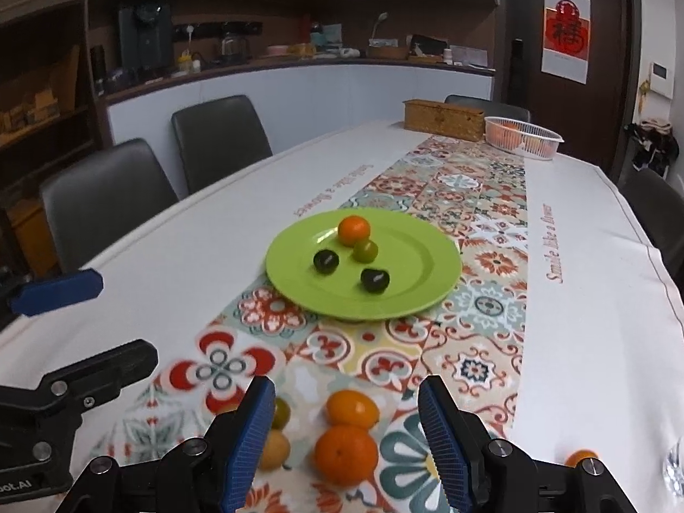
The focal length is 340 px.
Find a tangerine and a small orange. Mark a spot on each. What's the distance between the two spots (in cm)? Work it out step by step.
Tangerine: at (349, 407), depth ≈ 21.4 cm
Small orange: at (346, 451), depth ≈ 18.3 cm
Offset across the image ≈ 1.7 cm
Depth offset = 21.4 − 18.3 = 3.1 cm
Straight-line distance = √(offset across the image² + depth offset²) = √(1.7² + 3.1²) = 3.5 cm
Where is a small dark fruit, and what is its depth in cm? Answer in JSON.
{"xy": [373, 279], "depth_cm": 32.7}
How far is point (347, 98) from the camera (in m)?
1.824
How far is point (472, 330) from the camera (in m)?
0.301
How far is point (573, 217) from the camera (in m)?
0.507
